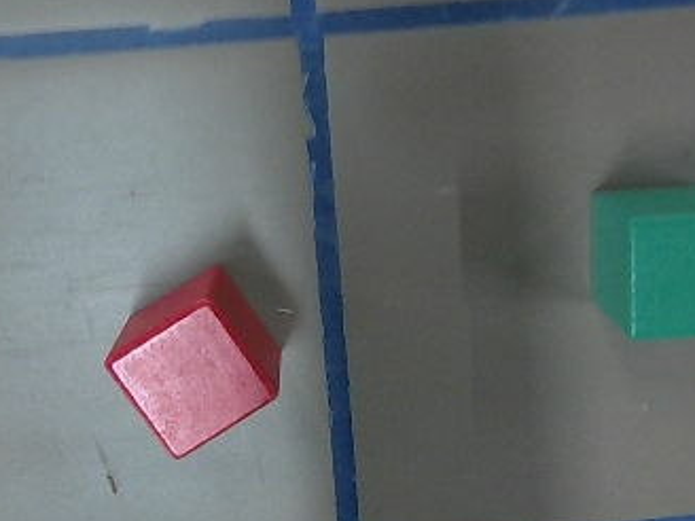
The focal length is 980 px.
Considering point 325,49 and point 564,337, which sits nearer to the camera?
point 325,49

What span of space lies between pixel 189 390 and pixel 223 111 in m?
0.113

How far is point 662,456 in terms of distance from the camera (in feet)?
1.471

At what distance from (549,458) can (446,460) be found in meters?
0.047

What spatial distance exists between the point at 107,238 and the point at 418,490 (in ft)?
0.584

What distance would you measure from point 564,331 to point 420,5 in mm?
154

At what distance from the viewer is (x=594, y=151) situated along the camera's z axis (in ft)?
1.341

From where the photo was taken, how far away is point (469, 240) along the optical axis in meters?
0.417

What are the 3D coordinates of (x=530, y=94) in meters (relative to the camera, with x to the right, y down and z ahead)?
(0.075, -0.068, 0.401)

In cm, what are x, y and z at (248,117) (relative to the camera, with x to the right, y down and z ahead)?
(-4.0, -5.9, 39.8)

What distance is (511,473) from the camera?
44.7 centimetres

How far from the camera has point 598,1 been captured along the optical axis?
0.392 meters

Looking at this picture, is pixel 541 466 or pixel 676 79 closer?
pixel 676 79

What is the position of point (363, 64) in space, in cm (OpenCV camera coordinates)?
(0.6, -8.0, 39.4)

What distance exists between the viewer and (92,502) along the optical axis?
44.2 cm

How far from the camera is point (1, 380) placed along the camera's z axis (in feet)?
1.390

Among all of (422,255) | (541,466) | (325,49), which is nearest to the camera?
(325,49)

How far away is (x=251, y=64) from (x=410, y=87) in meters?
0.065

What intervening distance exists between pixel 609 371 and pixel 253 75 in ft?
0.661

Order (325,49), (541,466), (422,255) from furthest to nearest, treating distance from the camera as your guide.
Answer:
(541,466), (422,255), (325,49)

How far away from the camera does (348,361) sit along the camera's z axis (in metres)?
0.430

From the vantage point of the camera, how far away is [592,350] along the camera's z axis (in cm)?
43.3

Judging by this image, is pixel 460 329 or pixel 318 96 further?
pixel 460 329
